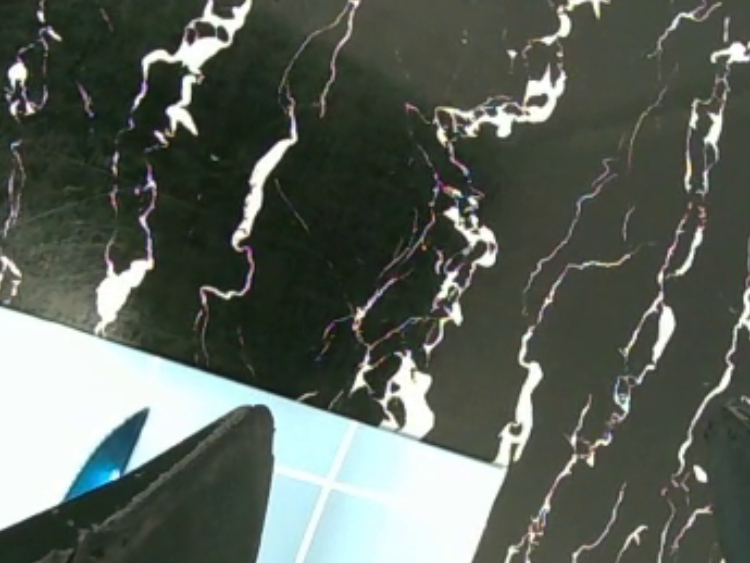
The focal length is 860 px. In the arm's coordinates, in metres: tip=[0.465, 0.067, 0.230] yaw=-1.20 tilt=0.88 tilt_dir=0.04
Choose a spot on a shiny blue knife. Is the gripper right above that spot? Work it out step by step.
Shiny blue knife: at (122, 446)
Where the gripper would land: (300, 337)
Gap right in the image ≈ -0.070 m
Gap up in the image ≈ -0.039 m
Image right, in the arm's axes = (cos(yaw), sin(yaw)) = (cos(-1.20), sin(-1.20)) = (0.362, -0.932)
Image up, in the arm's axes = (-sin(yaw), cos(yaw)) = (0.932, 0.362)
Move = gap right × image right + gap up × image up = -0.070 × (0.362, -0.932) + (-0.039) × (0.932, 0.362) = (-0.062, 0.051) m
New position = tip + move = (0.465, 0.067) + (-0.062, 0.051) = (0.403, 0.118) m
Length of the move = √((-0.062)² + 0.051²) = 0.080 m
Lined up (within 0.02 m)? 0.080 ≥ 0.02, so no
